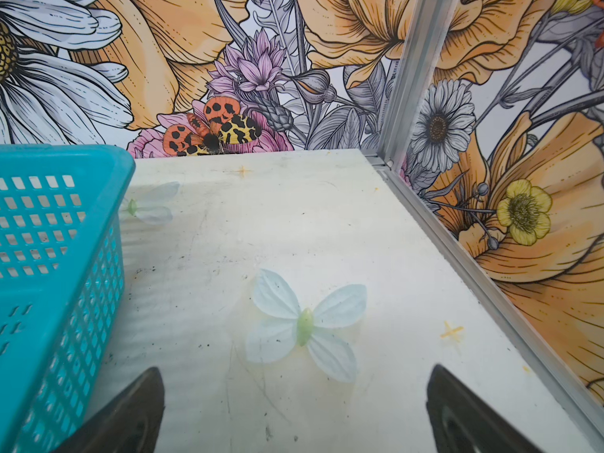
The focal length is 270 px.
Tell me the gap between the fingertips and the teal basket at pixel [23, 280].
about 25.9 centimetres

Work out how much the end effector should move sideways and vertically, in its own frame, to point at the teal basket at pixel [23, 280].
left by 22.4 centimetres, then down by 4.7 centimetres

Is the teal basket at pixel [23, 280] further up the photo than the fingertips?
yes

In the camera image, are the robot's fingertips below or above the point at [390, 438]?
above

